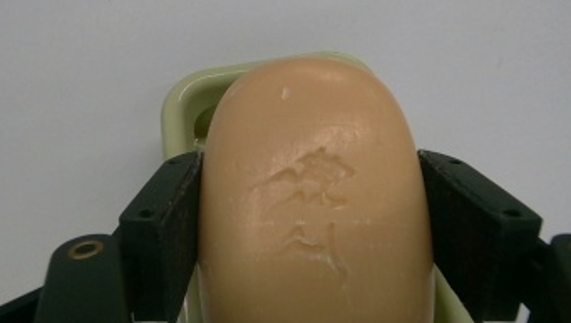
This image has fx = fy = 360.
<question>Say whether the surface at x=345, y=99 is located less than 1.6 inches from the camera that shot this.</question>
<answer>no</answer>
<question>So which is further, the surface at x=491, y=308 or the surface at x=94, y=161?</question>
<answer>the surface at x=94, y=161</answer>
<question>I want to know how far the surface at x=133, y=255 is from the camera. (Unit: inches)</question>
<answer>about 2.6 inches</answer>
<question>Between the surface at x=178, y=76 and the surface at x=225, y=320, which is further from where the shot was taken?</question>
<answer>the surface at x=178, y=76</answer>
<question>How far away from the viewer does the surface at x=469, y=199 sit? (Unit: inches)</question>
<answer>about 3.0 inches</answer>
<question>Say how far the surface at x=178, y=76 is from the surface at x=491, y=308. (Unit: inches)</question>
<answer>about 6.2 inches</answer>
